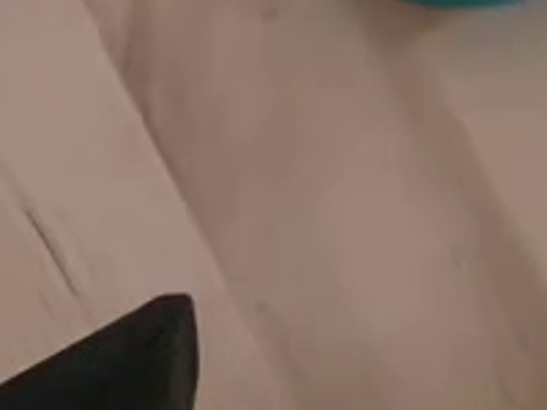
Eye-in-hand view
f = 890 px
Q1. For this image, determine the depth of pixel (365, 321).
(A) 295 millimetres
(B) 159 millimetres
A1. B

Q2. How far does pixel (127, 356) lie from the point of view of this shot?
(A) 88 millimetres
(B) 44 millimetres
(C) 62 millimetres
A2. A

Q3. Tell me how far into the scene pixel (25, 6) sits, measured from the camera.
(A) 56 millimetres
(B) 101 millimetres
(C) 182 millimetres
A3. C

Q4. How much greater is the camera distance to pixel (444, 408) than to pixel (132, 343)?
(A) 110 millimetres
(B) 356 millimetres
(C) 197 millimetres
(D) 61 millimetres
A4. D

Q5. What's the distance from my viewpoint to pixel (17, 36)?
(A) 552 millimetres
(B) 180 millimetres
(C) 316 millimetres
A5. B

Q6. How far into the scene is pixel (395, 198), counting from the camera?
(A) 162 millimetres
(B) 319 millimetres
(C) 228 millimetres
A6. A

Q7. Next, the distance between pixel (127, 356) and pixel (132, 343).
A7. 4 millimetres

